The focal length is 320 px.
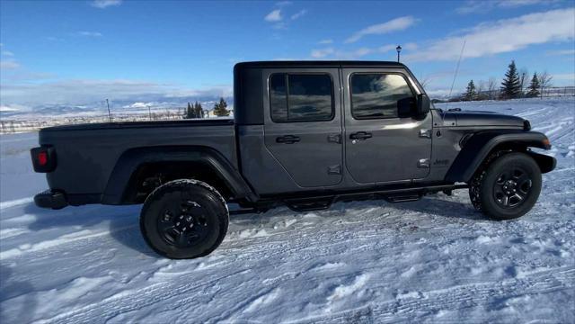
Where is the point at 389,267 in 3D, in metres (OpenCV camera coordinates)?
(0.91, 0.94, 2.85)

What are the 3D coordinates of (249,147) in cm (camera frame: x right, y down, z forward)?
(-40, -15, 332)

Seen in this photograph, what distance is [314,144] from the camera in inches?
135

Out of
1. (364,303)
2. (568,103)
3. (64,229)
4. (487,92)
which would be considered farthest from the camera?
(487,92)

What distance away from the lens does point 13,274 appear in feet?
10.4

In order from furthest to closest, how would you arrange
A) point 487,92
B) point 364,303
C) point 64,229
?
point 487,92 → point 64,229 → point 364,303

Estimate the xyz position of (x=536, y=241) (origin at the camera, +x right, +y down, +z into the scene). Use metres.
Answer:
(2.46, 0.78, 3.16)

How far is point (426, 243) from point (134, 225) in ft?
11.8

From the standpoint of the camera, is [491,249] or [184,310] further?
[491,249]

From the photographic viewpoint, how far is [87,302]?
8.61 feet

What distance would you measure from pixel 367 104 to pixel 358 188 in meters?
0.94

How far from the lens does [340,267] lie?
2.91 metres

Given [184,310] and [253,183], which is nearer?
[184,310]

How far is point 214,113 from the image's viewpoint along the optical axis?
1863 inches

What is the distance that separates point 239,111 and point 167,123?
923 millimetres

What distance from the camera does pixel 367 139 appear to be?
3.50 metres

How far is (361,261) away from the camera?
3.00 meters

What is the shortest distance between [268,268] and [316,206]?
92 cm

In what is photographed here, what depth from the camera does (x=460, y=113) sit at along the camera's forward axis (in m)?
3.81

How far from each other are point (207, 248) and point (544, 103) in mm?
25176

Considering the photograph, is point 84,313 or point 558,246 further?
point 558,246

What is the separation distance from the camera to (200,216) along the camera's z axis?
3.25m

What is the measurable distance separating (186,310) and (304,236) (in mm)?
1560
